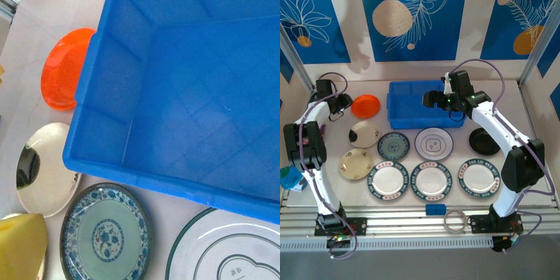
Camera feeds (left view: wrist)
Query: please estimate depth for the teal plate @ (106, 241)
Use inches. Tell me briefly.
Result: The camera is separated from the teal plate @ (106, 241) by 14.4 in.
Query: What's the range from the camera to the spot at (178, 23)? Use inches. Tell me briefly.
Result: The spot at (178, 23) lies at roughly 14.4 in from the camera.
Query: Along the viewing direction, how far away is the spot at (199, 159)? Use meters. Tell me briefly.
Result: The spot at (199, 159) sits 0.317 m from the camera.
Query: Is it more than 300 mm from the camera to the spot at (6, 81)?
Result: yes
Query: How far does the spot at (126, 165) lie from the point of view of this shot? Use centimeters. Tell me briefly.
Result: The distance between the lens and the spot at (126, 165) is 37.0 cm.
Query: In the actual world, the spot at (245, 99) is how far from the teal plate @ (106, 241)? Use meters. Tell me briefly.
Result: The distance of the spot at (245, 99) from the teal plate @ (106, 241) is about 0.258 m.
